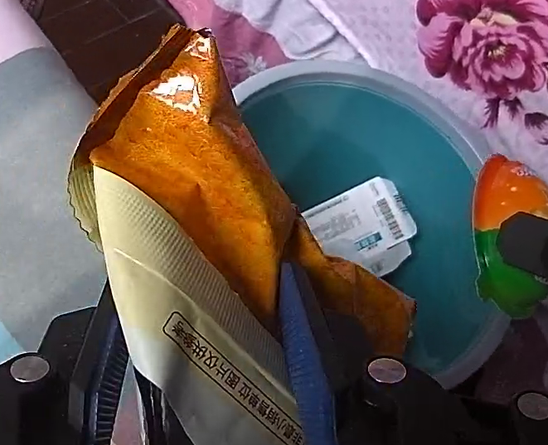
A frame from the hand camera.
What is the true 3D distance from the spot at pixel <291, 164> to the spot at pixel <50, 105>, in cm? Around 25.7 cm, point to point.
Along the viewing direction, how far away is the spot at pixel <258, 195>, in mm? It's roughly 113 mm from the lens.
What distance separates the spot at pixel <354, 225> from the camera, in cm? It's roughly 41.6 cm from the lens.
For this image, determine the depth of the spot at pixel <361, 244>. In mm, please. Somewhere near 411 mm.
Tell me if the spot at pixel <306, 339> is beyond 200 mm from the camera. no
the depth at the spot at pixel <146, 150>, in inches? 4.2 in or so.
